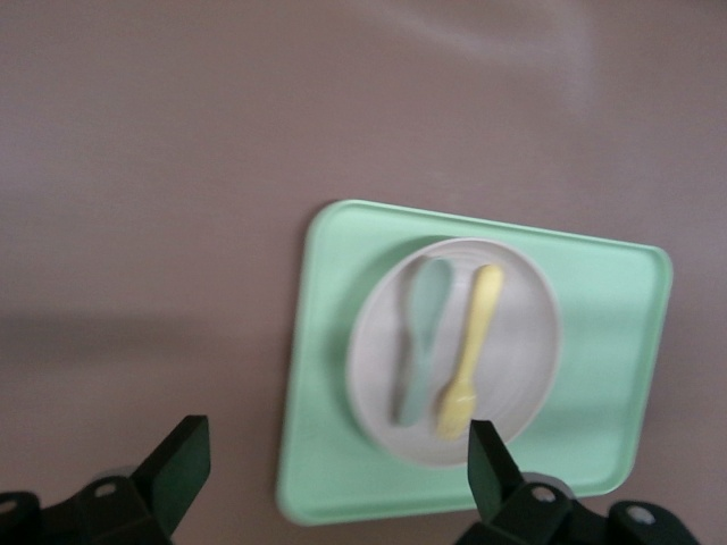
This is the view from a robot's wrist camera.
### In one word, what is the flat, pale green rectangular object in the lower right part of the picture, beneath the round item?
Tray

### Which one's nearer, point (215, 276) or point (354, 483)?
Point (215, 276) is closer to the camera.

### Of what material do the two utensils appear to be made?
They appear to be made of plastic.

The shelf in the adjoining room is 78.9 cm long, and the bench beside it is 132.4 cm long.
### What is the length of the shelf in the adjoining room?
78.9 cm

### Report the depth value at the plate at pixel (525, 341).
39.2cm or so.

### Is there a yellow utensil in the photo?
Yes, there is.

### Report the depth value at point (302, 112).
Estimated at 32.1cm.

